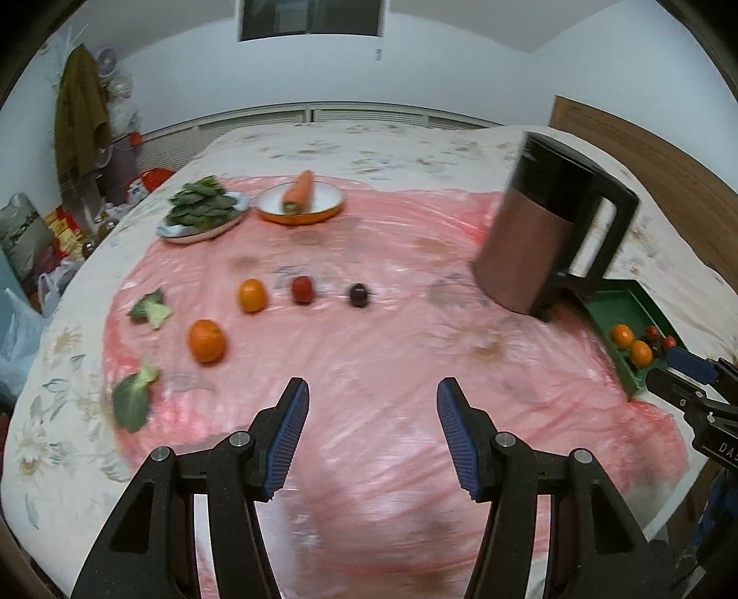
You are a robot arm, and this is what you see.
[request] How far off is point [525, 450] from whoever took this picture?
[reply] I'd estimate 0.067 m.
[request] How far off is point [152, 210] from whoever took this picture?
[reply] I'd estimate 0.500 m.
[request] How far off is point [468, 144] from whoever took this picture?
[reply] I'd estimate 1.029 m.
[request] How far off is point [469, 177] from whoever took this picture?
[reply] I'd estimate 0.739 m.
[request] How far off is point [559, 408] from whoever took this picture?
[reply] I'd estimate 0.236 m.
[request] How far off is point [566, 447] from whoever took this picture?
[reply] I'd estimate 0.200 m.
[request] Guess how far point [426, 444] is from the lens.
[reply] Depth: 0.214 m.
[request] Measure the straight-line distance from point [559, 408] to point [525, 450].
[reply] About 0.235 m apart.
